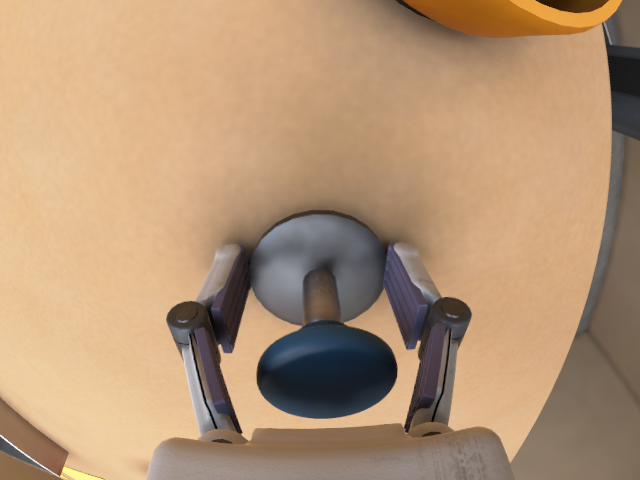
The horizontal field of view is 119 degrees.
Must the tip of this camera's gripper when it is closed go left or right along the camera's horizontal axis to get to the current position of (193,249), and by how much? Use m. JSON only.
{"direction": "left", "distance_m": 0.061}

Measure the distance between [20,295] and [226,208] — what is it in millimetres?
199

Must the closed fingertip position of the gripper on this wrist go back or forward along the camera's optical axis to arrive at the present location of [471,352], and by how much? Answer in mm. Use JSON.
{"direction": "forward", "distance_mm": 62}

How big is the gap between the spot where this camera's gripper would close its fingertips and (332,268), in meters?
0.010

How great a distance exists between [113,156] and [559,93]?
0.717ft

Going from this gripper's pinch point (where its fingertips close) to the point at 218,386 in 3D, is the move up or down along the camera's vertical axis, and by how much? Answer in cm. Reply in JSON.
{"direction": "down", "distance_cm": 2.1}

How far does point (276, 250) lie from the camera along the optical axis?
13.6cm

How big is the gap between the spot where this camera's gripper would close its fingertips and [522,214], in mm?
116

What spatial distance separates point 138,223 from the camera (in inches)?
5.31

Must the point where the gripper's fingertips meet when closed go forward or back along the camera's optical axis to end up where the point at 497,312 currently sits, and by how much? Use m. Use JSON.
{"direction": "forward", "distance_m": 0.043}

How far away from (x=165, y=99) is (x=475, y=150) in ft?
0.451

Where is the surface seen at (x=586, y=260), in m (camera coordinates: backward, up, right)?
(-0.164, -0.015, 0.192)

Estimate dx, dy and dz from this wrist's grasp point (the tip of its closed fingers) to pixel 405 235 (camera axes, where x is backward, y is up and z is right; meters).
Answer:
(-0.010, 0.019, 0.042)

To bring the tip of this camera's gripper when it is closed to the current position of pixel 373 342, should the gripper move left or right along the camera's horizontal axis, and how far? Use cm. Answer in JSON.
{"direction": "right", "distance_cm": 1.7}

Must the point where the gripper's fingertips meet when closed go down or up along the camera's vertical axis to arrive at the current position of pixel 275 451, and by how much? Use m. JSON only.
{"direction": "down", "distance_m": 0.021}

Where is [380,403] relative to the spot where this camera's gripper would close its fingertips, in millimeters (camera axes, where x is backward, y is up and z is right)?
(-87, -115, 50)

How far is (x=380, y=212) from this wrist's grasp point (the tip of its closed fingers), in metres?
0.041

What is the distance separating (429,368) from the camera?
0.078 meters

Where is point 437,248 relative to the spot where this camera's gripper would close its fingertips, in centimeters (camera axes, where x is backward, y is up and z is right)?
(-1.5, 1.3, 6.1)

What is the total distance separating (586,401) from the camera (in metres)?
1.133
